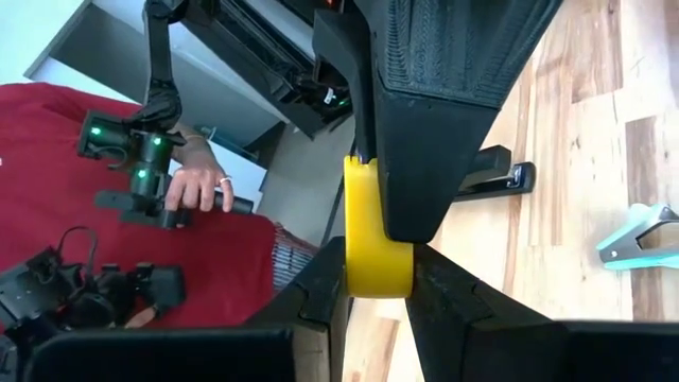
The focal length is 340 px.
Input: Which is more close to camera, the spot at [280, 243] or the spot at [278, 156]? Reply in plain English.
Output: The nearer one is the spot at [280, 243].
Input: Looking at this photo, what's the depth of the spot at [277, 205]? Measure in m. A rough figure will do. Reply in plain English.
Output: Roughly 3.7 m from the viewpoint.
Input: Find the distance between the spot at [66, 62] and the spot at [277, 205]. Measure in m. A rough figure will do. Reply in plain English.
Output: The distance is about 2.5 m.
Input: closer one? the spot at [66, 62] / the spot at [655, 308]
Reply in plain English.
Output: The spot at [655, 308] is nearer the lens.
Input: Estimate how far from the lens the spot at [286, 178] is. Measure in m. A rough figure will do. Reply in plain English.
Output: 3.8 m, roughly.
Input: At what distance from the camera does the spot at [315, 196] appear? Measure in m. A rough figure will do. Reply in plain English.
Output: 3.1 m.
